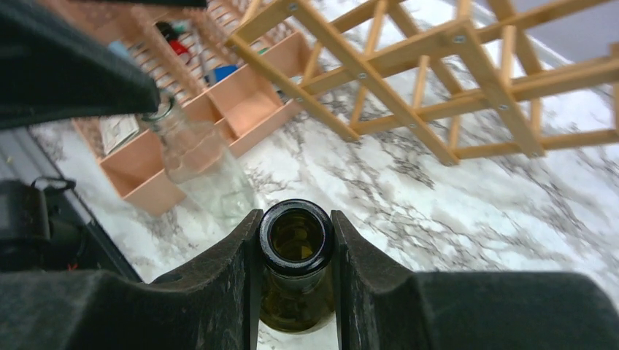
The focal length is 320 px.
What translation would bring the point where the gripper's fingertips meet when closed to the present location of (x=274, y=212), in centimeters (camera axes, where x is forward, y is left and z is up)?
(-3.0, 0.8, 0.6)

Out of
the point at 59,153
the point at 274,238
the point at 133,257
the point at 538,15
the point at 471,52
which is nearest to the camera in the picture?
the point at 274,238

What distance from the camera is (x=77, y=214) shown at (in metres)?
0.45

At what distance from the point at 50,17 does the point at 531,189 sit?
1.787ft

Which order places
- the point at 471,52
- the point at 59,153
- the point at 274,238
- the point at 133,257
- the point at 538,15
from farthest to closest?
the point at 59,153, the point at 133,257, the point at 538,15, the point at 471,52, the point at 274,238

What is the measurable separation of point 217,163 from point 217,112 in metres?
0.18

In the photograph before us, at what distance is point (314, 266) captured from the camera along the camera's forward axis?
0.11 meters

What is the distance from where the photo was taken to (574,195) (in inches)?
17.89

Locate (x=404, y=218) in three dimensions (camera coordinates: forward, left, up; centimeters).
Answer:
(44.5, -13.1, -5.8)

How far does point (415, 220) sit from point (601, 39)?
426 mm

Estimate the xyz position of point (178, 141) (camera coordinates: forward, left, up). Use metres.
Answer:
(0.242, 0.102, 0.027)

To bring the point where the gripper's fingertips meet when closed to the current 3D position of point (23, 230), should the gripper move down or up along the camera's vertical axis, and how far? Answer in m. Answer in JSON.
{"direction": "down", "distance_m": 0.035}

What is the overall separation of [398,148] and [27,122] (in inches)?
17.48

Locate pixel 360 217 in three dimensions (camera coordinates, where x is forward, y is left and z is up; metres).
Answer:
(0.446, -0.070, -0.057)

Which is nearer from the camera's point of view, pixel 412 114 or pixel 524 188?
pixel 412 114

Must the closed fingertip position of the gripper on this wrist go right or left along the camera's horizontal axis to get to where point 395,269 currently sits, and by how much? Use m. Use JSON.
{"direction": "right", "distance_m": 0.027}

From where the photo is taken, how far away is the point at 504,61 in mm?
345

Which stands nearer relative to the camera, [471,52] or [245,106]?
[471,52]

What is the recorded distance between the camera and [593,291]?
33mm

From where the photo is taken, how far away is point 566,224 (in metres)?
0.44

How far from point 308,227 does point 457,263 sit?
0.37 m

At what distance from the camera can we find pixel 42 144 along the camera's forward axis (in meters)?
0.50

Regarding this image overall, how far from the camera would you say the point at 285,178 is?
47.0cm

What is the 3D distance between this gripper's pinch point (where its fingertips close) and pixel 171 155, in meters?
0.15

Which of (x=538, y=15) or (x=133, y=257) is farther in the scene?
(x=133, y=257)

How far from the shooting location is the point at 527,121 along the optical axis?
13.64 inches
